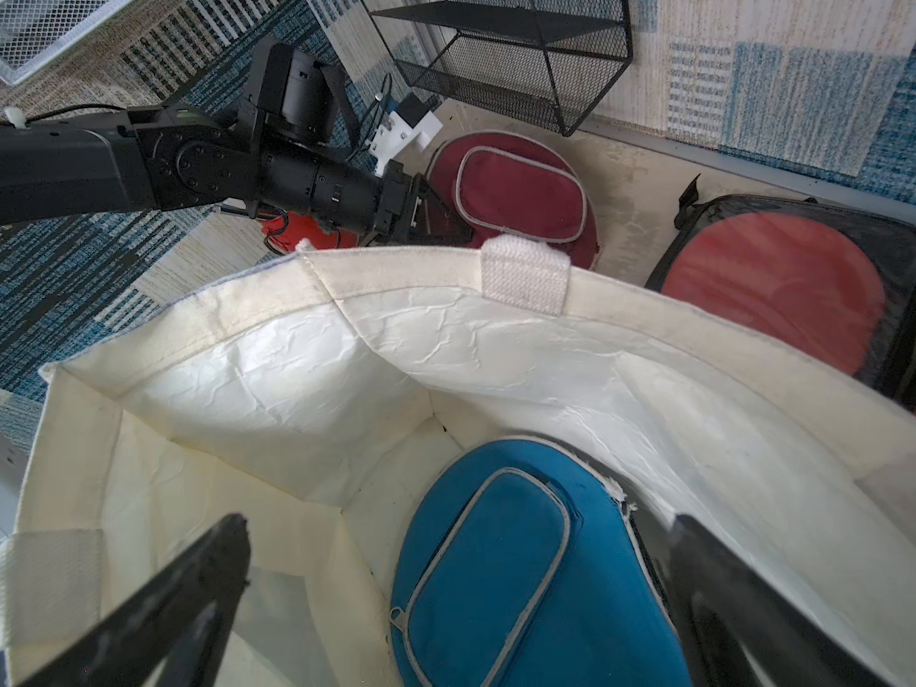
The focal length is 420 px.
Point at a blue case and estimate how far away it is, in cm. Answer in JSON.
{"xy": [513, 560], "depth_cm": 31.6}
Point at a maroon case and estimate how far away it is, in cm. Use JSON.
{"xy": [520, 196], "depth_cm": 48.6}
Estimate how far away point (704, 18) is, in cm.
42.1
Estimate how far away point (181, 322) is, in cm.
22.4
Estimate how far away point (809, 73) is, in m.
0.39
